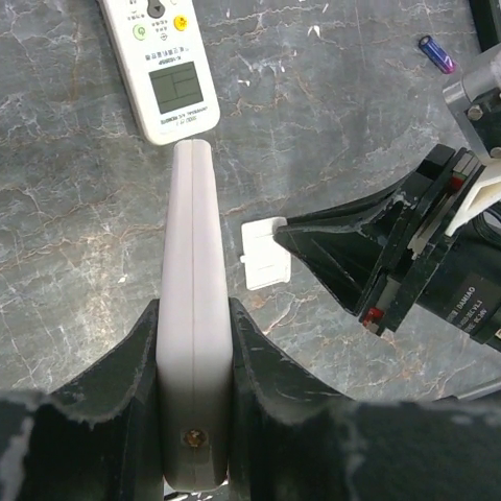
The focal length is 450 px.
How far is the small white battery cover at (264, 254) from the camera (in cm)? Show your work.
True span ~ 4.8 cm
Endpoints: (260, 220), (268, 285)
Apparent span = sqrt((268 - 260)**2 + (285 - 220)**2) = 65 px
Distance from the camera = focal length * true span / apparent span = 450 * 4.8 / 65 = 33.2 cm
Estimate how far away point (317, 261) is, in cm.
30.3
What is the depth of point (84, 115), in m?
0.249
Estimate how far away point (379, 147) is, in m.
0.369
